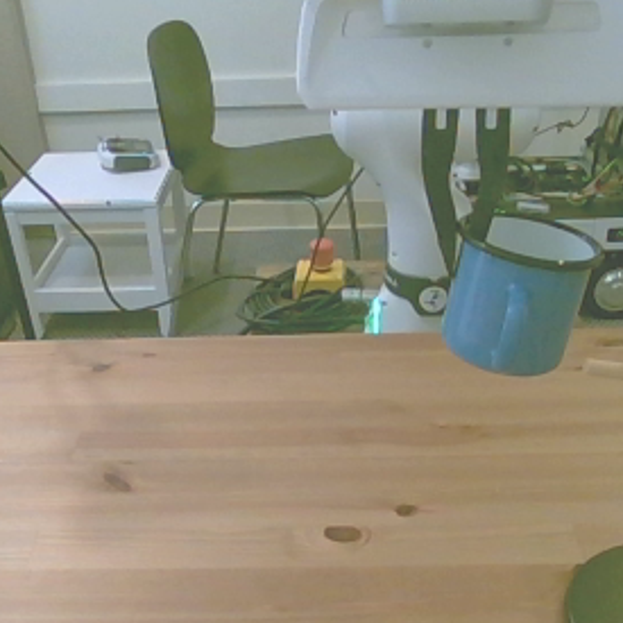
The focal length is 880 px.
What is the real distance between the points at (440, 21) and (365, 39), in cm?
4.3
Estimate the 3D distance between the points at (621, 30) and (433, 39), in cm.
10.1
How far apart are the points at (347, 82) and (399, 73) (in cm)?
3.1
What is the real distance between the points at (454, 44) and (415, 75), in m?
0.027
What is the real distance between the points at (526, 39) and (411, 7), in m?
0.067
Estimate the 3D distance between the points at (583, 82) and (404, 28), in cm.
10.5
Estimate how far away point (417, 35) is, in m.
0.498
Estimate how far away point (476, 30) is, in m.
0.491
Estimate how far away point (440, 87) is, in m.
0.505
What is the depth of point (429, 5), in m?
0.494
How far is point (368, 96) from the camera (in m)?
0.516
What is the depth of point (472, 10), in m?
0.490
